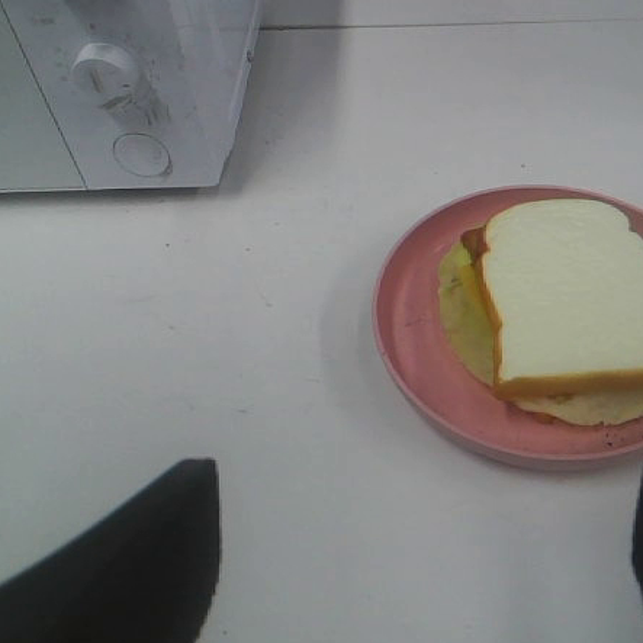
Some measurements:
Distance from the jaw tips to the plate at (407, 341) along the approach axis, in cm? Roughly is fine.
31 centimeters
